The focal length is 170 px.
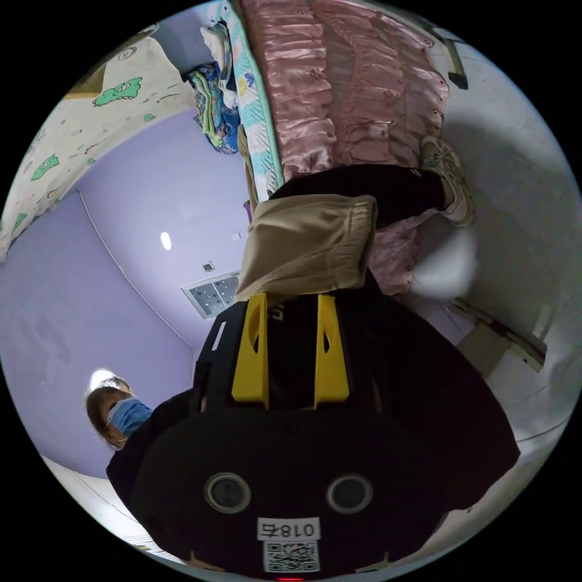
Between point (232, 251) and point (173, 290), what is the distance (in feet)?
4.084

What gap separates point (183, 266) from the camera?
2.212 metres

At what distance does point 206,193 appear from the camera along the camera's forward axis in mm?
1644

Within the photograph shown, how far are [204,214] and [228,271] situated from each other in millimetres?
939

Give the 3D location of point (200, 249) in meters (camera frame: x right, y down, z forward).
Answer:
(-1.237, -0.658, 2.122)

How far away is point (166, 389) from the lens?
7.827ft

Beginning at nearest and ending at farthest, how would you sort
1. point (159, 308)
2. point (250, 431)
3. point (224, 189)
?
point (250, 431)
point (224, 189)
point (159, 308)

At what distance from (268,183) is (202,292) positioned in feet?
8.746

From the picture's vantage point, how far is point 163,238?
1841 millimetres

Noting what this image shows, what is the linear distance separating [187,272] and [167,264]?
1.124ft

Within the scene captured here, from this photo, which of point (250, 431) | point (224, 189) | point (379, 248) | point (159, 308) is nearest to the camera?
point (250, 431)

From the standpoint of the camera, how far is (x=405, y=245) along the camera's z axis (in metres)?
0.582

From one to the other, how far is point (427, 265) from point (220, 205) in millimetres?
2096

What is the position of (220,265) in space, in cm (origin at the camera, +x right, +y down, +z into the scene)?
(-103.2, -47.4, 238.7)

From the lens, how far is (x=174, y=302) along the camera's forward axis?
8.621 ft

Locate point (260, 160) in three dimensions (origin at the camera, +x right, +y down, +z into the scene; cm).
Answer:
(-7.5, -34.9, 35.3)

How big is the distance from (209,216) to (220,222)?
171 mm

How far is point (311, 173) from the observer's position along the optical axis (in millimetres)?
359

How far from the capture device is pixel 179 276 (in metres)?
2.310

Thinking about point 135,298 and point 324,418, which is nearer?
point 324,418

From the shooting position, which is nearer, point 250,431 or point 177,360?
point 250,431

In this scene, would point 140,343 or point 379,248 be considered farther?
point 140,343

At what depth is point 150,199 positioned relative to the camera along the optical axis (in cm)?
144.8
